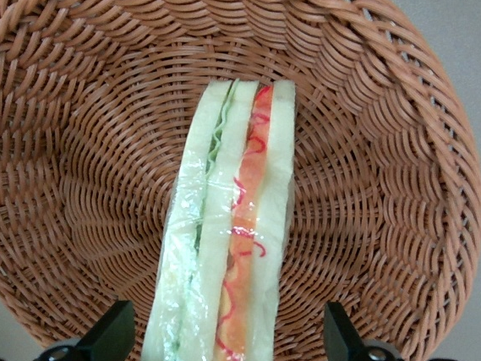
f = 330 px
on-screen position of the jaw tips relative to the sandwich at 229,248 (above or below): below
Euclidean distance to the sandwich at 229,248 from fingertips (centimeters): 4.1
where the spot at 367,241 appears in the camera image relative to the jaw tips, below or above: above
